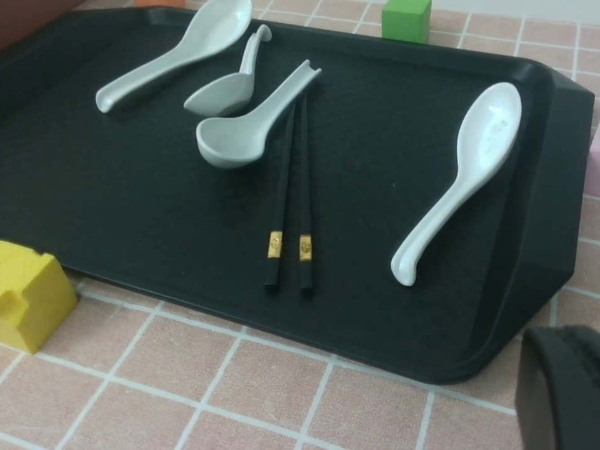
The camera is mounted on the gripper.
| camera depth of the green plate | not in the image |
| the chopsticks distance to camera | 36.1 cm |
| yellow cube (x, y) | (12, 294) |
